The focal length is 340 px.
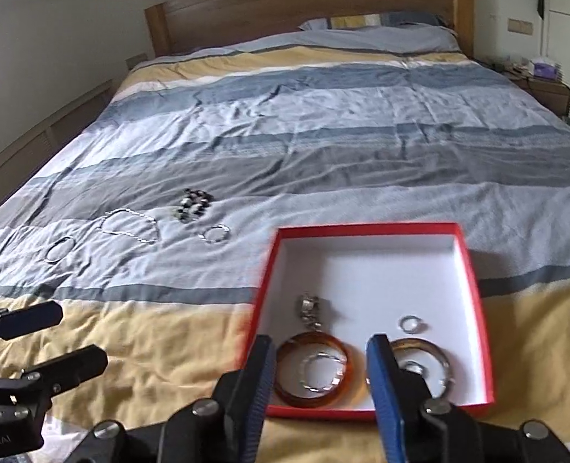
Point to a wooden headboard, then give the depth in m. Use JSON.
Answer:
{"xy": [309, 5], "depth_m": 1.511}

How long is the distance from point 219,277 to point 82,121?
201.9 centimetres

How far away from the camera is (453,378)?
0.795 ft

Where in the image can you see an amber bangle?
[295,393]

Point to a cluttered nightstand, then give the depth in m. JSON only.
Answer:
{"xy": [542, 86], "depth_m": 1.210}

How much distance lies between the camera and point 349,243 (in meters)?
0.378

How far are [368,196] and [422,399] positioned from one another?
0.405 metres

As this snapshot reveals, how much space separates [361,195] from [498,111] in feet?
1.735

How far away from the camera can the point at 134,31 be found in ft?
5.704

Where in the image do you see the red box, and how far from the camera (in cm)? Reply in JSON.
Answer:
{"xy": [481, 325], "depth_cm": 24.1}

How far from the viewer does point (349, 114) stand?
74.6cm

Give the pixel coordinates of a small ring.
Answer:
(410, 323)

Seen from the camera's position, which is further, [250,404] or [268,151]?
[268,151]

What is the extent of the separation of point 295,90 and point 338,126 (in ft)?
1.198

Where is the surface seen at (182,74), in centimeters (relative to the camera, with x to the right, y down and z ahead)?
(-49.3, -73.7, 141.1)

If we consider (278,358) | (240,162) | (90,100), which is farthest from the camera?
(90,100)

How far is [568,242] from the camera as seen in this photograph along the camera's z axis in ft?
1.021

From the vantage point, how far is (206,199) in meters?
0.536

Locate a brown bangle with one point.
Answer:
(435, 350)

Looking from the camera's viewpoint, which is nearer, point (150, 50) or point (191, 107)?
point (191, 107)

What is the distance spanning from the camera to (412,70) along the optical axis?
1046 mm

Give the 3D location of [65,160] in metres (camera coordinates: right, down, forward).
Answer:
(-0.732, -0.247, 0.929)

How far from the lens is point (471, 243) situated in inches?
13.94
